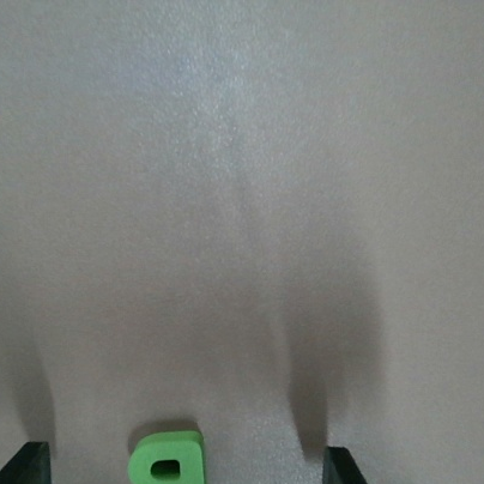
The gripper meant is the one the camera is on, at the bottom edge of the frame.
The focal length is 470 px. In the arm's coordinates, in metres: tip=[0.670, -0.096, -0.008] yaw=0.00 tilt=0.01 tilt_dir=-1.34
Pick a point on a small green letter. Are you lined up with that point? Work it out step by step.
Small green letter: at (167, 466)
Spot straight below the gripper: (187, 468)
Gap right in the picture: about -0.007 m
Gap up in the picture: about 0.004 m
Picture right, in the arm's axes = (cos(yaw), sin(yaw)) = (cos(0.00), sin(0.00)) = (1.000, 0.000)
Picture up, in the arm's axes = (-sin(yaw), cos(yaw)) = (0.000, 1.000)
Move = gap right * picture right + gap up * picture up = -0.007 * (1.000, 0.000) + 0.004 * (0.000, 1.000) = (-0.007, 0.004) m
Target = tip + move = (0.670, -0.096) + (-0.007, 0.004) = (0.663, -0.092) m
Length of the move = sqrt((-0.007)^2 + 0.004^2) = 0.008 m
Lined up (within 0.02 m)? 0.008 < 0.02, so yes
